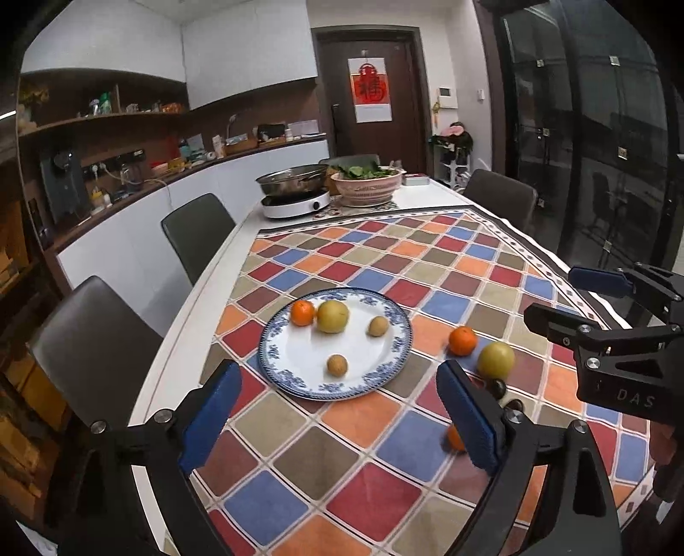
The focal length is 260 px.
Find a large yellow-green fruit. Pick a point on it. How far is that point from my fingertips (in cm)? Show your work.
Where the fingertips would meet: at (338, 359), depth ~ 13.1 cm
Large yellow-green fruit: at (333, 313), depth ~ 36.3 cm
Forward = object depth - fingertip depth = 36.3 - 13.1 = 23.2 cm
Right of the fingertips ~ -0.7 cm
Down from the fingertips ~ -0.3 cm
Distance = sqrt(forward**2 + right**2 + down**2) = sqrt(23.2**2 + (-0.7)**2 + (-0.3)**2) = 23.2 cm
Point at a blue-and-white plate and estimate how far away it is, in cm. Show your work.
Position in the image: (293, 354)
Edges: (258, 354), (412, 334)
Size in pixels = sqrt((412 - 258)**2 + (354 - 334)**2) = 155 px
Actual size ~ 21.4 cm
Distance from the camera = focal length * actual size / size in pixels = 260 * 21.4 / 155 = 35.9 cm
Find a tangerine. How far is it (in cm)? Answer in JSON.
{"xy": [461, 338], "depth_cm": 30.5}
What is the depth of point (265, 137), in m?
1.792
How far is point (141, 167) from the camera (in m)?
1.200
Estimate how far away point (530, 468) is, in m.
0.045
